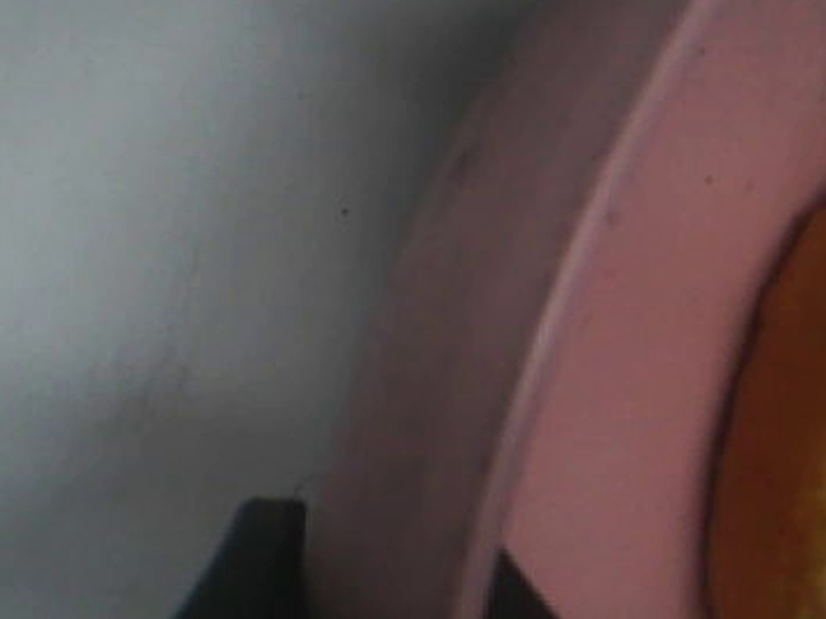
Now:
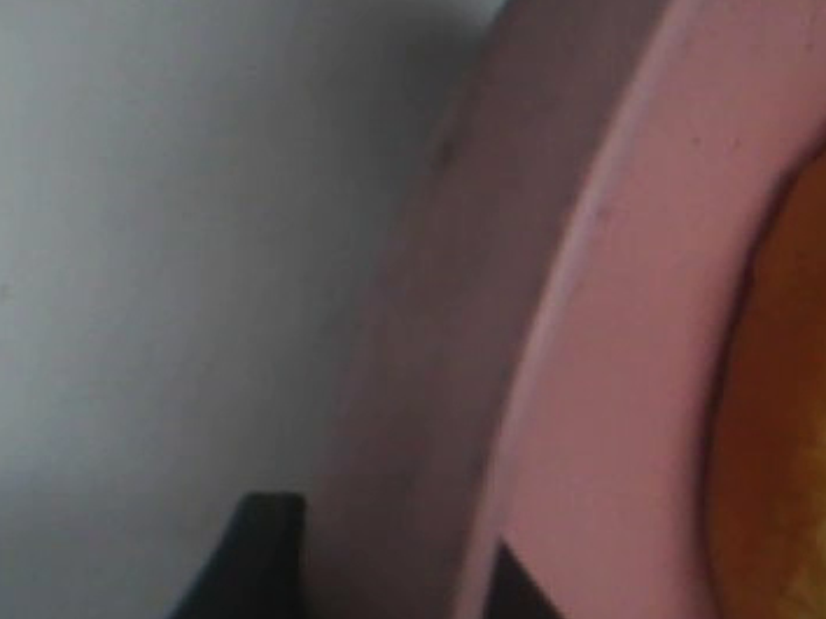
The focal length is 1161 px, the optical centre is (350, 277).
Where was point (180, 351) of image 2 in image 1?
out of view
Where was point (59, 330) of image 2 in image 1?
out of view
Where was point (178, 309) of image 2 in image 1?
out of view
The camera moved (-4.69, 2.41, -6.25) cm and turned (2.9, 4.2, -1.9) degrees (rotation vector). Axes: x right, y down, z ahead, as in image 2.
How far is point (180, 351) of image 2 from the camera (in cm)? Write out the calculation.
Match in image 1: out of view, so can't triangulate
Depth by eye ≈ 23.1 cm
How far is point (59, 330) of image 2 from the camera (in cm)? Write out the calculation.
Match in image 1: out of view, so can't triangulate
Depth by eye ≈ 21.3 cm
